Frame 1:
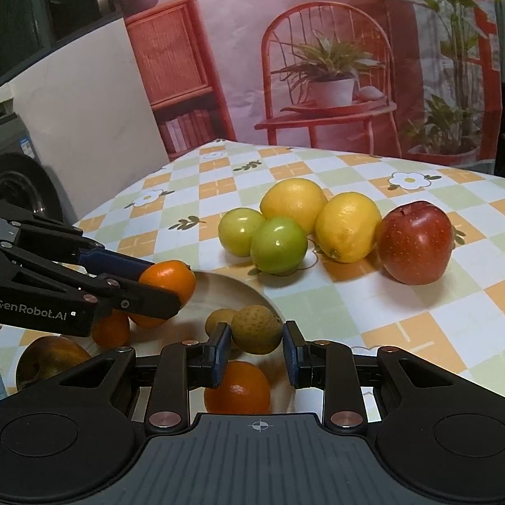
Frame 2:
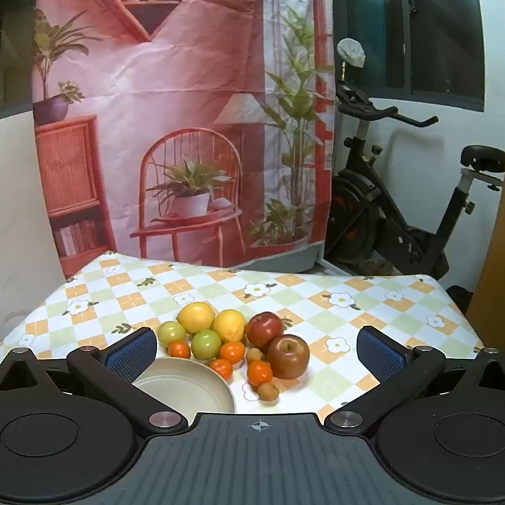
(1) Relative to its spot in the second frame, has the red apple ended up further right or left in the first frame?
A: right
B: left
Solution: A
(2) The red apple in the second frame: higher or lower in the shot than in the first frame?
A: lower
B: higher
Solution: A
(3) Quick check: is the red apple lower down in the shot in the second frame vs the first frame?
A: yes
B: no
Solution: A
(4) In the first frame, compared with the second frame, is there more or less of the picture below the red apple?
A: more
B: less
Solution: A
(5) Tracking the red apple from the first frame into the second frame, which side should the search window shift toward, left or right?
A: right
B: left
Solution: B
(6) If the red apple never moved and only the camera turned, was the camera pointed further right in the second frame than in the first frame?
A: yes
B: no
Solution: A
